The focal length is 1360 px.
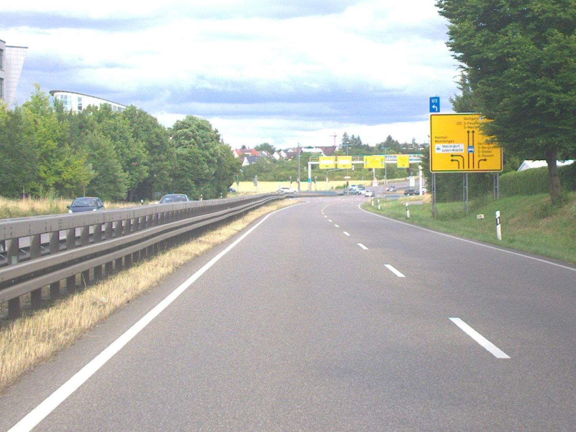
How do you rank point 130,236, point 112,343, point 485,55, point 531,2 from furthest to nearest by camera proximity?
1. point 531,2
2. point 485,55
3. point 130,236
4. point 112,343

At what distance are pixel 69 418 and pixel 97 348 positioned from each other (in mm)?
4017

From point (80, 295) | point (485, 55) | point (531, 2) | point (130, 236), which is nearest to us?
point (80, 295)

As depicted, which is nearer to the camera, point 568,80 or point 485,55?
point 568,80

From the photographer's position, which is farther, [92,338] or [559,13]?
[559,13]

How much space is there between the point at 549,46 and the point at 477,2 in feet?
10.7

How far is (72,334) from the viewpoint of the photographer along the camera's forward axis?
13.4 m

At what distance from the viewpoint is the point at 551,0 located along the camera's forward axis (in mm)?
50167

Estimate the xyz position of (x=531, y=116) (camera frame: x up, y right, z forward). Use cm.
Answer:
(386, 947, 5294)

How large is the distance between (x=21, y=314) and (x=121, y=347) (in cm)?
275

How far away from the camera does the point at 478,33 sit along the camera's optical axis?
5243 cm

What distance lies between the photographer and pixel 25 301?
15.3 metres

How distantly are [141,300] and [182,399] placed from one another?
824 cm

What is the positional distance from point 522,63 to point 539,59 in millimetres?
2878

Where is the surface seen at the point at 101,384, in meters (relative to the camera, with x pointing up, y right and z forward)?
(-1.31, -1.45, 10.65)

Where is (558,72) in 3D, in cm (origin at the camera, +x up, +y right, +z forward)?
(575, 1094, 5493)

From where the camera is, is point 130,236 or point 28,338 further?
point 130,236

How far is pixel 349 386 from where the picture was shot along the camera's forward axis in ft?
34.9

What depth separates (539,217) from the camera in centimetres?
5740

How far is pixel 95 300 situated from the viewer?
674 inches

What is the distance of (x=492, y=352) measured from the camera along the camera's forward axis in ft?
42.2

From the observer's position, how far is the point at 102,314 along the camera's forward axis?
15.8m

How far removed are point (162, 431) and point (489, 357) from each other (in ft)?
15.2
